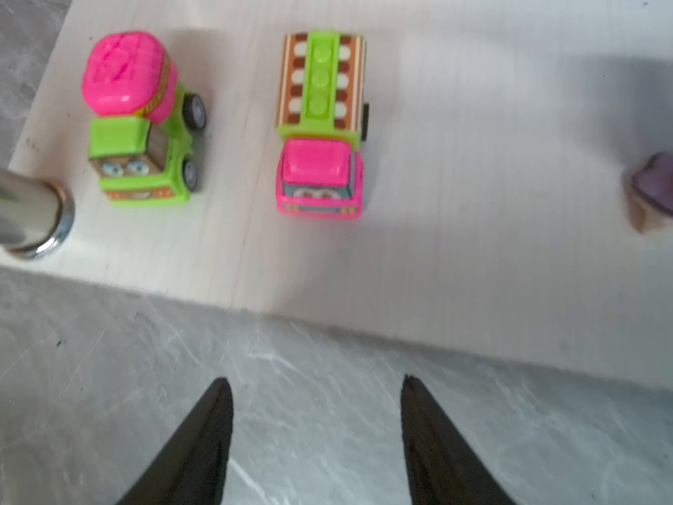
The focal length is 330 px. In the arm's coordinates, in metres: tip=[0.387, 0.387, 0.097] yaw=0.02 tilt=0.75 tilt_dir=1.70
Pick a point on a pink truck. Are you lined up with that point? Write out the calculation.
Pink truck: at (321, 126)
Where the gripper would land, going straight down: (334, 358)
Offset right in the image ≈ 0.002 m
Offset up in the image ≈ 0.068 m
Image right, in the arm's axes = (cos(yaw), sin(yaw)) = (cos(0.02), sin(0.02)) = (1.000, 0.020)
Image up, in the arm's axes = (-sin(yaw), cos(yaw)) = (-0.020, 1.000)
Move = offset right × image right + offset up × image up = 0.002 × (1.000, 0.020) + 0.068 × (-0.020, 1.000) = (0.001, 0.068) m
Target = tip + move = (0.387, 0.387) + (0.001, 0.068) = (0.388, 0.455) m
Length of the move = √(0.001² + 0.068²) = 0.068 m
Lined up (within 0.02 m)? 0.068 ≥ 0.02, so no
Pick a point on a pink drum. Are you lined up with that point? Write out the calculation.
Pink drum: at (125, 74)
Where the gripper would land, going straight down: (334, 358)
Offset right in the image ≈ -0.057 m
Offset up in the image ≈ 0.086 m
Image right, in the arm's axes = (cos(yaw), sin(yaw)) = (cos(0.02), sin(0.02)) = (1.000, 0.020)
Image up, in the arm's axes = (-sin(yaw), cos(yaw)) = (-0.020, 1.000)
Move = offset right × image right + offset up × image up = -0.057 × (1.000, 0.020) + 0.086 × (-0.020, 1.000) = (-0.059, 0.085) m
Target = tip + move = (0.387, 0.387) + (-0.059, 0.085) = (0.328, 0.472) m
Length of the move = √((-0.059)² + 0.085²) = 0.103 m
Lined up (within 0.02 m)? 0.103 ≥ 0.02, so no
